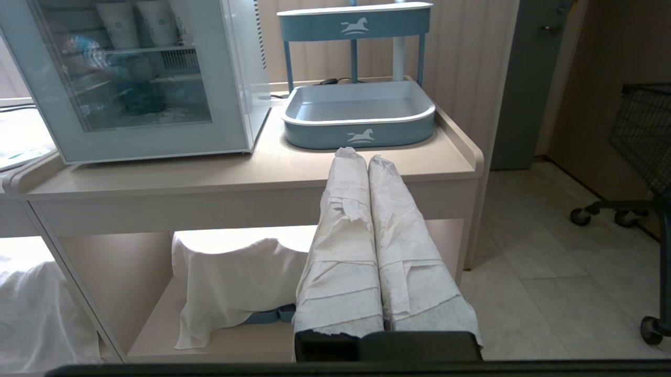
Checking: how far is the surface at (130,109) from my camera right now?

26 inches.

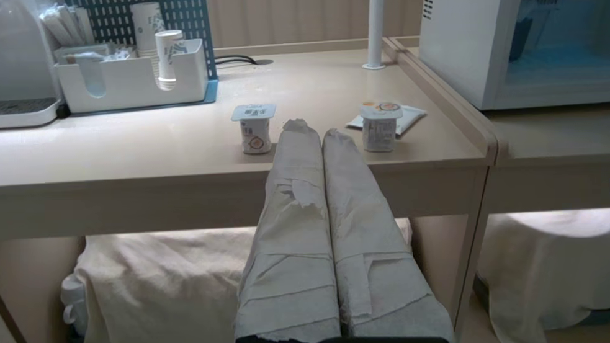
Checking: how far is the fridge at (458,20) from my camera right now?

29 inches.

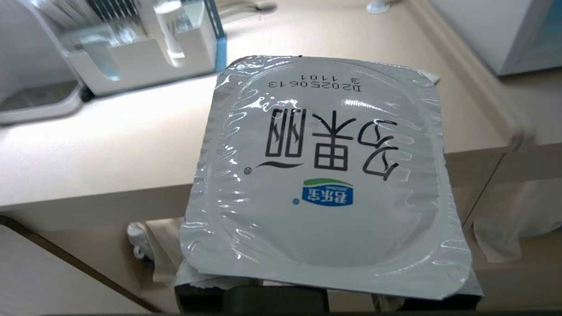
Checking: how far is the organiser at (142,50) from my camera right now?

24 inches.

